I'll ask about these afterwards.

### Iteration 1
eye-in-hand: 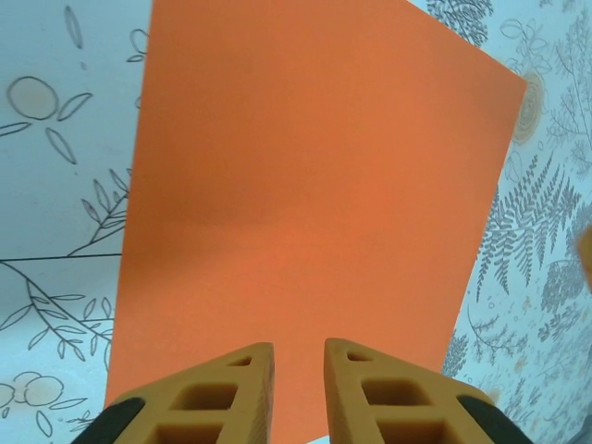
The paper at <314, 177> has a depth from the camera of 5.3 in.
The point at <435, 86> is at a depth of 6.2 in.

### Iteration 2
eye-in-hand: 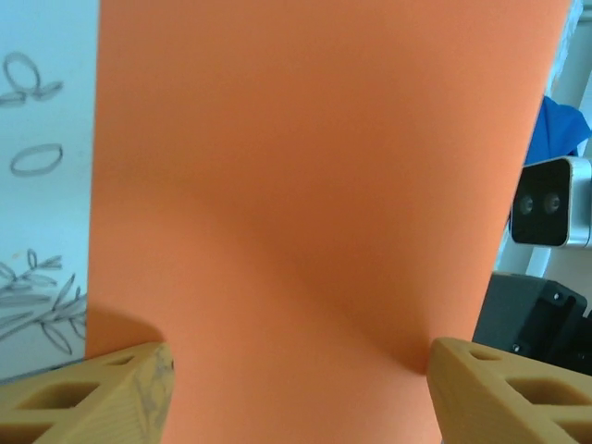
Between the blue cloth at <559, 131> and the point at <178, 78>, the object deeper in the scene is the blue cloth at <559, 131>.
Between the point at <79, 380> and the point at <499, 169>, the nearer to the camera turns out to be the point at <79, 380>.

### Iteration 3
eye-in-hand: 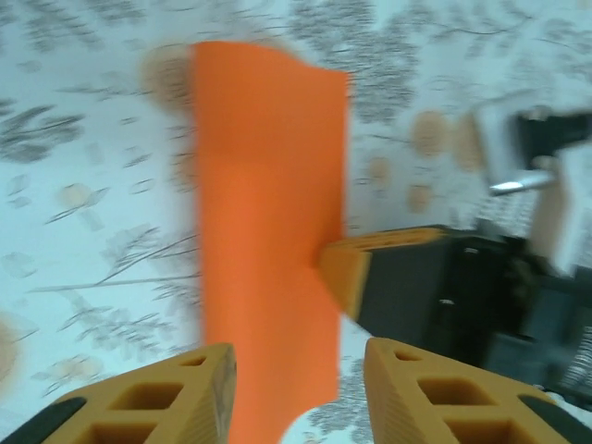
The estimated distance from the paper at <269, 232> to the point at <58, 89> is 4.2 in.
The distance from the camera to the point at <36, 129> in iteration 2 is 2.5 in.
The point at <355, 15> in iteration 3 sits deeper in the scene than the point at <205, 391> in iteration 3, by 4.6 in.
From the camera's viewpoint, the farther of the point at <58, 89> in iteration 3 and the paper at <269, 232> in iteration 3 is the paper at <269, 232> in iteration 3.
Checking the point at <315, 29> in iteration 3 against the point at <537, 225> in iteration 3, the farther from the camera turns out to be the point at <315, 29> in iteration 3.
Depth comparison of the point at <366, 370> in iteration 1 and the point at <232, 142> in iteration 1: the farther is the point at <232, 142> in iteration 1.
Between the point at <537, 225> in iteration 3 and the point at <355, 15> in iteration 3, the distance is 5.2 in.
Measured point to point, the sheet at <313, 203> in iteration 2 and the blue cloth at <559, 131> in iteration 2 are 18.7 in apart.
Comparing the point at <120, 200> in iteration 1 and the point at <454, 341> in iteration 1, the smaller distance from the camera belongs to the point at <120, 200> in iteration 1.
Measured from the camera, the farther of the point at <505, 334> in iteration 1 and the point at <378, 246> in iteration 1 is the point at <505, 334> in iteration 1.
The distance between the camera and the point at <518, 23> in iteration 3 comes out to 9.3 in.
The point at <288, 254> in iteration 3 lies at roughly 7.6 in from the camera.
